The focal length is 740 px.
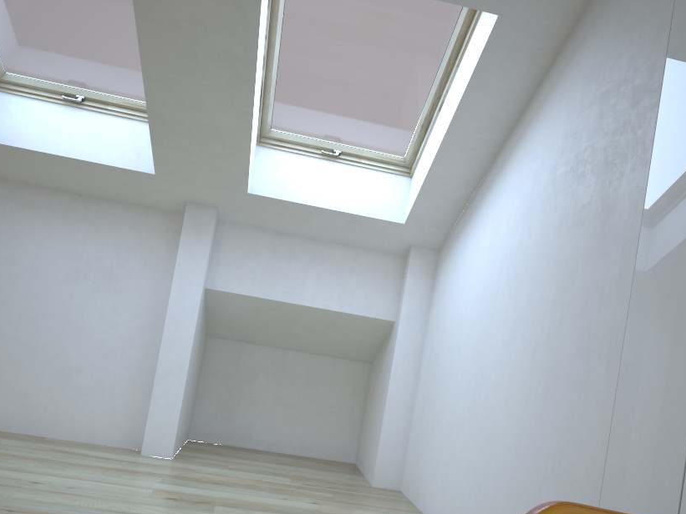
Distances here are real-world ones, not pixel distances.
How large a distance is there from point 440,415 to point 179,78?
7.85 feet

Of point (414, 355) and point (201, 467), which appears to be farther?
point (414, 355)

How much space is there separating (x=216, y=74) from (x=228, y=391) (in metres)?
2.84

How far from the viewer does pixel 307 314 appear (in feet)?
17.8

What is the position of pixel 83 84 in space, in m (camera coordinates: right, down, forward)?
(-1.60, -1.06, 4.84)

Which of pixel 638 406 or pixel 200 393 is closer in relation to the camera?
pixel 638 406

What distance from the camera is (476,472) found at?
351 centimetres

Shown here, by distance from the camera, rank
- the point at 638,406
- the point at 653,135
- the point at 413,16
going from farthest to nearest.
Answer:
the point at 413,16 → the point at 653,135 → the point at 638,406

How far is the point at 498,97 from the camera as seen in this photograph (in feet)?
12.7

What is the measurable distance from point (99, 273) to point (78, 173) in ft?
2.22

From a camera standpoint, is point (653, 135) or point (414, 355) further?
point (414, 355)

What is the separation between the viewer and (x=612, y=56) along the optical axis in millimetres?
2913

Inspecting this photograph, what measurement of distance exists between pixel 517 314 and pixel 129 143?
2.82 meters

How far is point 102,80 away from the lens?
478cm

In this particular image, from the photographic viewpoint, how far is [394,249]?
533 centimetres

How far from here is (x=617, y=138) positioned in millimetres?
2712

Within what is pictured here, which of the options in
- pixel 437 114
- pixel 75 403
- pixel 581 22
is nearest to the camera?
pixel 581 22

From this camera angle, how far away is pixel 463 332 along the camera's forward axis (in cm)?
424

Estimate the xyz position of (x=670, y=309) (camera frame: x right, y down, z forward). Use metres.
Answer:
(0.95, 0.15, 2.09)

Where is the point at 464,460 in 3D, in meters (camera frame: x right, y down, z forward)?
(0.63, 1.06, 3.75)

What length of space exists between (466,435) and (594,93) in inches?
71.3

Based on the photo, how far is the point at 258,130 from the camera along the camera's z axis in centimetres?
485

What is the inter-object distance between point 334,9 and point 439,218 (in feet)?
4.97
